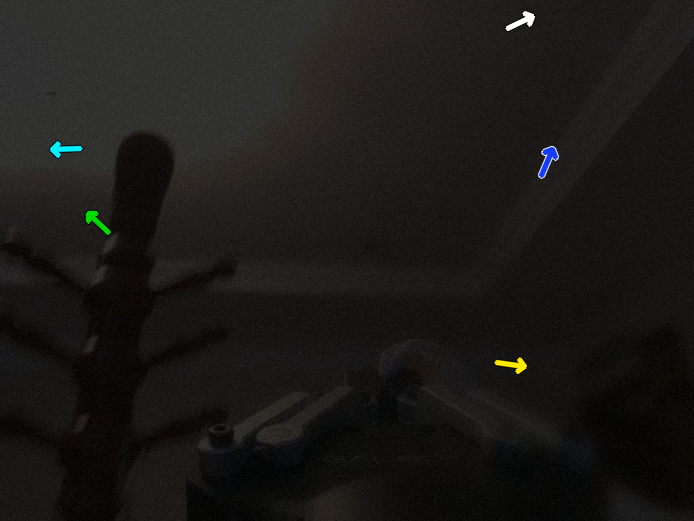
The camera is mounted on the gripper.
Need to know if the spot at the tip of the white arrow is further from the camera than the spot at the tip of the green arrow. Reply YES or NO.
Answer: NO.
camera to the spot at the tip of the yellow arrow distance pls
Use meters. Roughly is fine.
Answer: 3.8 m.
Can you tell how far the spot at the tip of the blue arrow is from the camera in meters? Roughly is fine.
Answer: 2.1 m.
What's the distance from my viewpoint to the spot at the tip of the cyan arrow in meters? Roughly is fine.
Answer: 2.0 m.
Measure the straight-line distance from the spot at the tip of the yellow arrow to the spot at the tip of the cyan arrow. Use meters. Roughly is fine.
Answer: 3.2 m.
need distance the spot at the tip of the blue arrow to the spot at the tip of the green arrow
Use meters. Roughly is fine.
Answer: 2.0 m.
